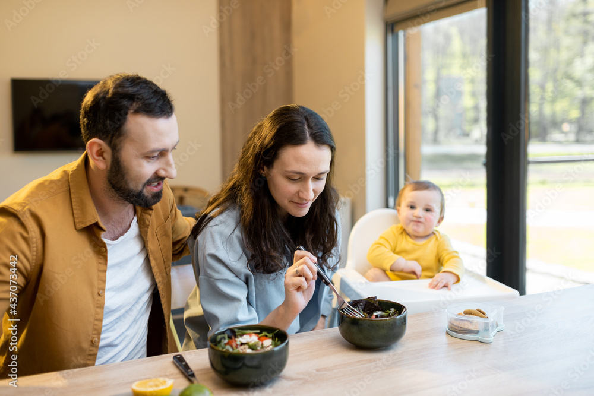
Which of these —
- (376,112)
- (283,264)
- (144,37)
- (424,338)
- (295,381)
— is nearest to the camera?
(295,381)

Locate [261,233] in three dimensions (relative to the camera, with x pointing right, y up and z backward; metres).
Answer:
(-0.10, -0.10, -1.44)

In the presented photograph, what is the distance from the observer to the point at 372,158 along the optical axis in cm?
360

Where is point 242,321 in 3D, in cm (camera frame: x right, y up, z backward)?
(-15, -33, -131)

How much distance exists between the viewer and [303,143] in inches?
54.7

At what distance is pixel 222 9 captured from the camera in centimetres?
476

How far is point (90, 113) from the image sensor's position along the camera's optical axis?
1269 mm

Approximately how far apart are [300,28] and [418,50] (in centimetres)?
163

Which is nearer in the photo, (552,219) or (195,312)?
(195,312)

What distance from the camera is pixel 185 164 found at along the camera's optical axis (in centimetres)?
477

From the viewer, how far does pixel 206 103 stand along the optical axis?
4809mm

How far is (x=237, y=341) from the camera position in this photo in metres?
1.03

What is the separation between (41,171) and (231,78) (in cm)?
193

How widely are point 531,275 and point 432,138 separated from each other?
1111mm

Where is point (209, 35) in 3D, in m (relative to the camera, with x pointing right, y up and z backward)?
(-0.83, 1.55, -4.76)

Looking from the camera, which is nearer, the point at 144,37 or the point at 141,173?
the point at 141,173

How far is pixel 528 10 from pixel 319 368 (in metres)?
2.19

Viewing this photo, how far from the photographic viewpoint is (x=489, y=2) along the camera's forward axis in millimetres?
2564

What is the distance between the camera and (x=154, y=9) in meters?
4.55

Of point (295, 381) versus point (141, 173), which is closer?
point (295, 381)

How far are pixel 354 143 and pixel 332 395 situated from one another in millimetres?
2914

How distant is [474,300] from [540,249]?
3.34 feet

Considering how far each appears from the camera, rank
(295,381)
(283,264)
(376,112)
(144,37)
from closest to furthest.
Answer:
1. (295,381)
2. (283,264)
3. (376,112)
4. (144,37)
